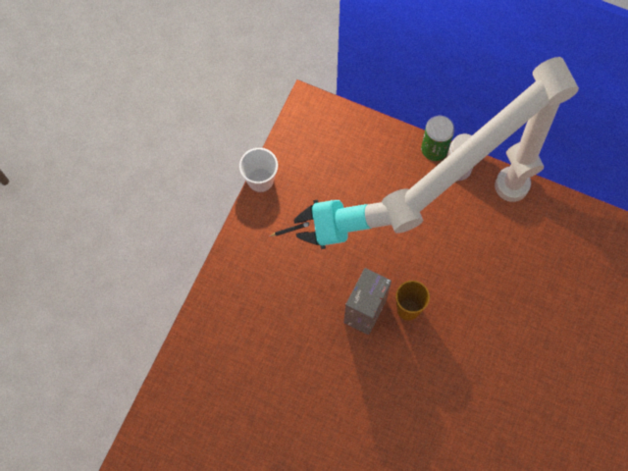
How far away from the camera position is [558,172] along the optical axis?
2.903 m

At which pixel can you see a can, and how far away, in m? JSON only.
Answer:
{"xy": [438, 137], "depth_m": 2.216}

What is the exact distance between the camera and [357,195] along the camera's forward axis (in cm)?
230.2

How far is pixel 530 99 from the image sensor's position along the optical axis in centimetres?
178.2

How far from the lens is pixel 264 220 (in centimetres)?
228.3

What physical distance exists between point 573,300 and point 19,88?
2144 mm

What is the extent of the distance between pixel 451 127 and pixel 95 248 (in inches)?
58.35

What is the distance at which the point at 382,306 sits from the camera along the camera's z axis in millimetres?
2169

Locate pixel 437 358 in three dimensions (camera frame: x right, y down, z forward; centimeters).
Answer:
(27.7, 27.7, 217.4)

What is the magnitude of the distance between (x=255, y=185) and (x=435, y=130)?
1.423 ft

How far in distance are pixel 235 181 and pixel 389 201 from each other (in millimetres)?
1500

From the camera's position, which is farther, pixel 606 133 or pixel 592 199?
pixel 606 133

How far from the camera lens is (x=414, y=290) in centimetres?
216.1

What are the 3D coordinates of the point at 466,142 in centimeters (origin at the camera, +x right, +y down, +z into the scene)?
(28.9, -17.5, 183.2)

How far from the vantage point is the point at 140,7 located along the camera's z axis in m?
3.533

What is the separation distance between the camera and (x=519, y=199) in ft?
7.501

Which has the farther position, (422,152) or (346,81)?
(346,81)

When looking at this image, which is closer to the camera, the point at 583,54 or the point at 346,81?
the point at 583,54
